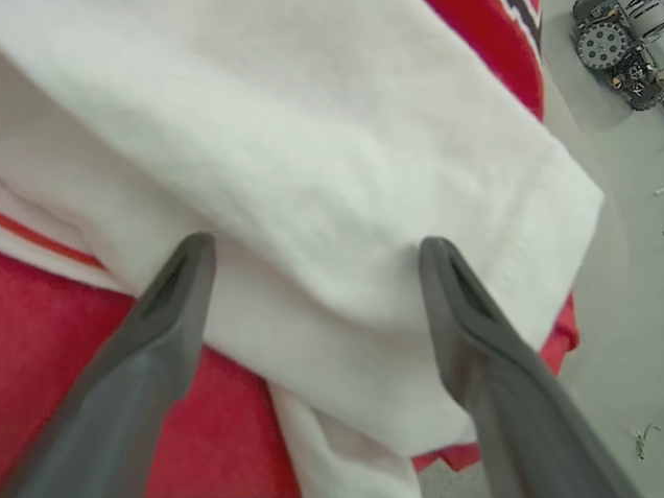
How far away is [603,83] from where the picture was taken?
8.243 feet

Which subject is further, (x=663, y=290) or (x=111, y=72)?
(x=663, y=290)

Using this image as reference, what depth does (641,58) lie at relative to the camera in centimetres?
237.7

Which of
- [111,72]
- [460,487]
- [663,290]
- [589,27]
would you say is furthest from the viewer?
[589,27]

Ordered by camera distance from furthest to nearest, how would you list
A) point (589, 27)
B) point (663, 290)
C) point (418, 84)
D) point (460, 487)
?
point (589, 27), point (663, 290), point (460, 487), point (418, 84)

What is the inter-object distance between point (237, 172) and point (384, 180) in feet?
0.100

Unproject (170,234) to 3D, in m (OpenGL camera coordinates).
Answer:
(-0.032, 0.003, -0.099)

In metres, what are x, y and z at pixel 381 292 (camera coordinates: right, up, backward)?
(0.010, -0.009, -0.103)

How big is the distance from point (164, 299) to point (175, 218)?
0.066ft

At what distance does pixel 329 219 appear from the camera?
3.78 inches

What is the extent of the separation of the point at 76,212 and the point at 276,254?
0.128 feet

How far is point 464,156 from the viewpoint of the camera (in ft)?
0.363

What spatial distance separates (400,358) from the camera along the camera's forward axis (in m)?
0.109

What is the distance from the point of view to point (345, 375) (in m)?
0.107

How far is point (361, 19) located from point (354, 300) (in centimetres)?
5.6

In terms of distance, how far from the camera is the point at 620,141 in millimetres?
2286

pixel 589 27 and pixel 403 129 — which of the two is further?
pixel 589 27

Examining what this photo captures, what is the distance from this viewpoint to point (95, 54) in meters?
0.081

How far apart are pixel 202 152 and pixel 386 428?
6.7cm

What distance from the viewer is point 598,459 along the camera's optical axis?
0.064m

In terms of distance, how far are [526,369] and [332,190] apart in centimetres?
4.5

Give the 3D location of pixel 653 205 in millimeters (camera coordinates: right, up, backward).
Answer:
(1345, 186, -2194)
